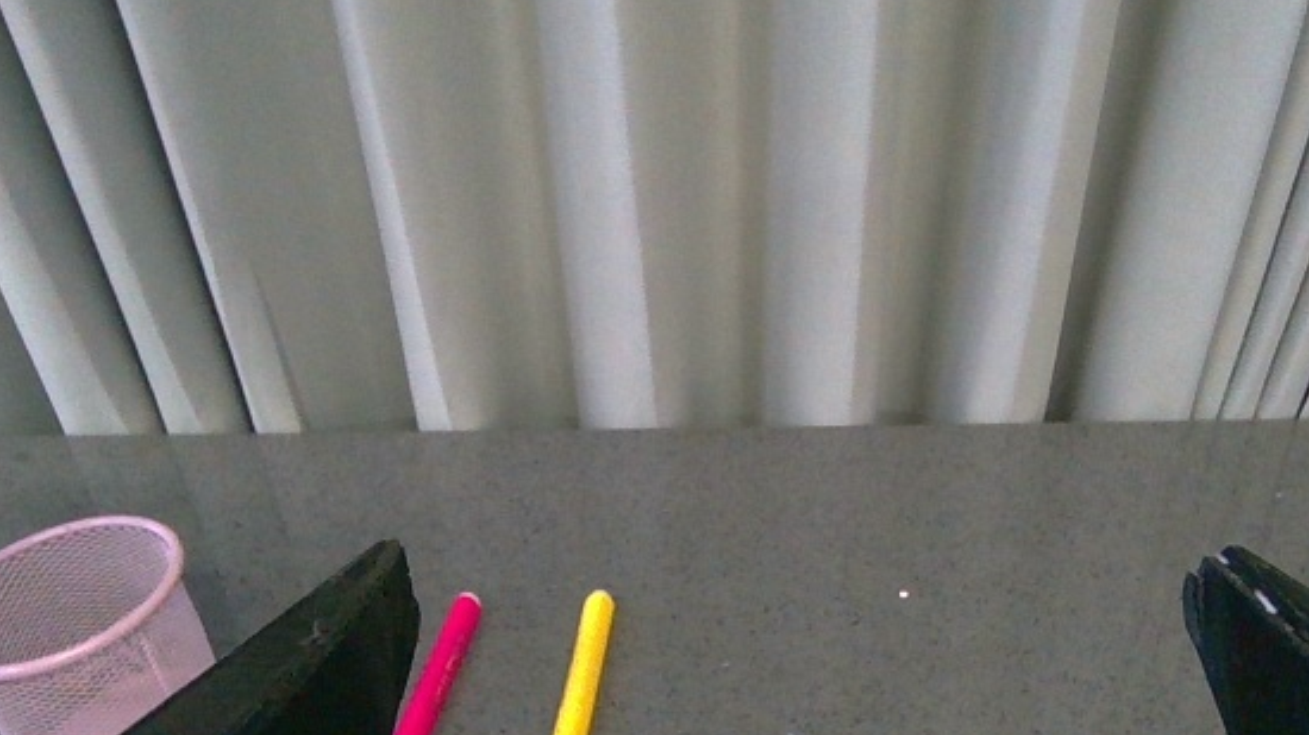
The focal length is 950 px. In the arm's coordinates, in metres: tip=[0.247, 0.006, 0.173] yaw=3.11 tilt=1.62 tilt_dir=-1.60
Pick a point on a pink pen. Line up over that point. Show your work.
Pink pen: pixel (415, 729)
Spot straight below the gripper: below the image
Offset right in the image: about -0.151 m
Offset up in the image: about 0.226 m
Image right, in the arm's axes = (cos(yaw), sin(yaw)) = (cos(3.11), sin(3.11)) = (-1.000, 0.032)
Image up, in the arm's axes = (-sin(yaw), cos(yaw)) = (-0.032, -1.000)
Move = offset right * image right + offset up * image up = -0.151 * (-1.000, 0.032) + 0.226 * (-0.032, -1.000) = (0.144, -0.231) m
Goal = tip + move = (0.247, 0.006) + (0.144, -0.231) = (0.391, -0.225) m
Distance to move = sqrt(0.144^2 + (-0.231)^2) = 0.272 m
Already lined up (within 0.02 m)? 0.272 >= 0.02, so no
